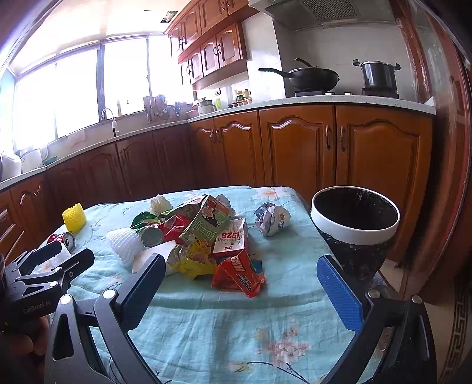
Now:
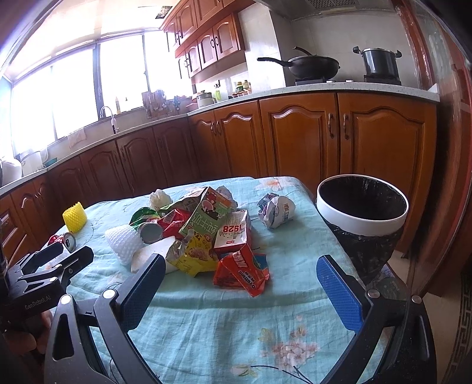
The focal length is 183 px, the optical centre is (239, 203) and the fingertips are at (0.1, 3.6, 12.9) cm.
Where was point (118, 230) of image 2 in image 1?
[119, 233]
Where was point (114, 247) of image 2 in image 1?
[116, 248]
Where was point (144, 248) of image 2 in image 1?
[145, 251]
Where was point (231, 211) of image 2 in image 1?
[230, 219]
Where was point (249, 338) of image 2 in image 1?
[245, 337]
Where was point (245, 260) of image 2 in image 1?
[243, 264]
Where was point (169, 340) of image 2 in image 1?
[169, 338]
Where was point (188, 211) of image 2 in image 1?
[189, 217]
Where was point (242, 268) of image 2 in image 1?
[239, 272]
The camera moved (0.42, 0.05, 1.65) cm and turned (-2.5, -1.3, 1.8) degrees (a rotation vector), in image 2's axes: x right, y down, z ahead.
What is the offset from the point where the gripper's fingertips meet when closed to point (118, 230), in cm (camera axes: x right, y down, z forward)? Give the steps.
Match in image 1: (119, 233)
Lens distortion: too large to triangulate
Depth ≈ 24.8 cm
Right of the camera ≈ -19.9 cm
Down from the camera ≈ 4.5 cm
Offset = (right, down, depth) − fingertips = (-19.9, 4.5, 24.8) − (0.1, 3.6, 12.9) = (-20.0, 0.9, 11.9) cm
Between the fingers? no
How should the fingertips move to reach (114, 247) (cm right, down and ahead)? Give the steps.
Match in image 1: (116, 248)
Lens distortion: too large to triangulate
Depth ≈ 22.7 cm
Right of the camera ≈ -19.3 cm
Down from the camera ≈ 6.7 cm
Offset = (right, down, depth) − fingertips = (-19.3, 6.7, 22.7) − (0.1, 3.6, 12.9) = (-19.4, 3.1, 9.8) cm
Between the fingers? no
